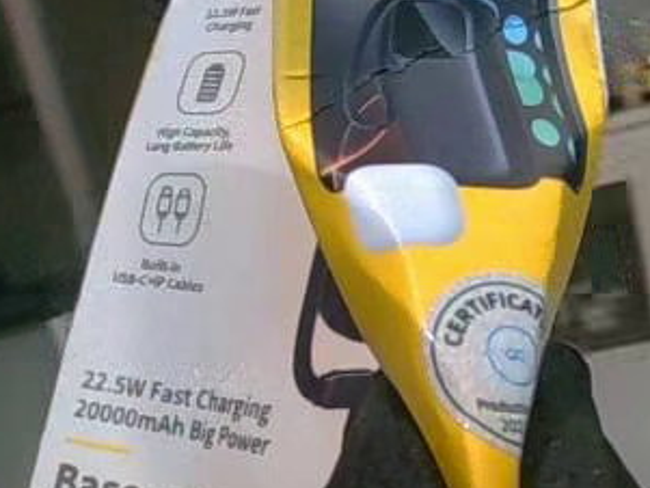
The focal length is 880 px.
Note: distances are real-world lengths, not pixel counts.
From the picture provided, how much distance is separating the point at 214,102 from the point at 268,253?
0.029 meters

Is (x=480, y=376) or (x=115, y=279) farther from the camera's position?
(x=115, y=279)

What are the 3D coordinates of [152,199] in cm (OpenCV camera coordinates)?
(-2.8, -0.7, 14.6)

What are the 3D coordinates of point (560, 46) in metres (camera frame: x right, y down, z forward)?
(0.024, -0.020, 0.089)

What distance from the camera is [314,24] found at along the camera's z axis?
0.303ft

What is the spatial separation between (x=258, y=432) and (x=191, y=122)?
53 millimetres

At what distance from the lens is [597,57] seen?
0.090m

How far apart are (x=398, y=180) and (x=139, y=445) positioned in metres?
0.075

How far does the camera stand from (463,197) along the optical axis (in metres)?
0.078

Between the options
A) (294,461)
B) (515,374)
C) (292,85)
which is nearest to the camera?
(515,374)

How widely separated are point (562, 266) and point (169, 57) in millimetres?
97

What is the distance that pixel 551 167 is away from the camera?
0.263 feet

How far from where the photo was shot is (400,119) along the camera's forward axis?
0.278ft

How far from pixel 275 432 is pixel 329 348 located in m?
0.015

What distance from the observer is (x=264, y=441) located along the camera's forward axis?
0.125 metres

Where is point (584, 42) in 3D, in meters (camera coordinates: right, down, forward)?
(0.027, -0.021, 0.090)

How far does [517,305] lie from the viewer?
0.073m

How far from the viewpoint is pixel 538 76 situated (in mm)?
87

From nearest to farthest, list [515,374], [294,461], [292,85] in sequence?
[515,374], [292,85], [294,461]

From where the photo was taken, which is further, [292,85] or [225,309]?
[225,309]

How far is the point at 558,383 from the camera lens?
0.077m

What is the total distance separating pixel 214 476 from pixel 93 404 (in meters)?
0.026

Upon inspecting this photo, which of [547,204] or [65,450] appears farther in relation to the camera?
[65,450]
